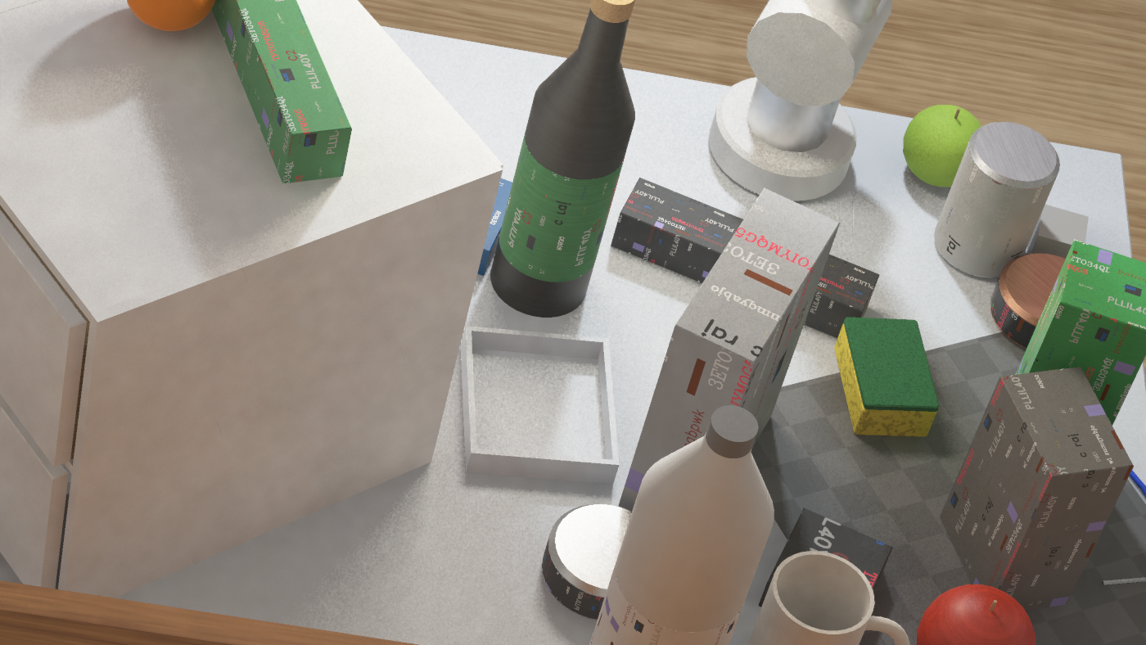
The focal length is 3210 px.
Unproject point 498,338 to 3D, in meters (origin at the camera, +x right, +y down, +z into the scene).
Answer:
(-0.056, 0.012, 2.409)

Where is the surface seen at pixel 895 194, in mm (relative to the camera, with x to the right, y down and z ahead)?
(264, -105, 2625)

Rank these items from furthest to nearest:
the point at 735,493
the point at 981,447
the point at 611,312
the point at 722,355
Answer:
1. the point at 611,312
2. the point at 981,447
3. the point at 722,355
4. the point at 735,493

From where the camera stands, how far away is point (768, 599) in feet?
7.149

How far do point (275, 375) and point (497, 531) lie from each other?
0.836 feet

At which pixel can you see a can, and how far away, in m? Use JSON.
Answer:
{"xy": [996, 198], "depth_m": 2.511}

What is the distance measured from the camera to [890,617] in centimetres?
231.7

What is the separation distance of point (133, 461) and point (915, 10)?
7.448 ft

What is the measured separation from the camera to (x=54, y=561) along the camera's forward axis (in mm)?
2144

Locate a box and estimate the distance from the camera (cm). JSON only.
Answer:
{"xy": [1036, 487], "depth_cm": 224.3}

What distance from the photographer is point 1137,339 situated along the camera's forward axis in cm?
227.4

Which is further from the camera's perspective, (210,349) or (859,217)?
(859,217)

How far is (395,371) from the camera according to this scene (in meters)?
2.216

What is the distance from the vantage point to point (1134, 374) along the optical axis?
229.8 cm

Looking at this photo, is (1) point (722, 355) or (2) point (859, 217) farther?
(2) point (859, 217)

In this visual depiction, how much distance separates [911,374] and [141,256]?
68.5 cm

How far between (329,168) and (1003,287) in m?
0.673

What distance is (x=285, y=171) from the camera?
206.4cm

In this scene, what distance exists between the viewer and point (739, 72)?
4035mm
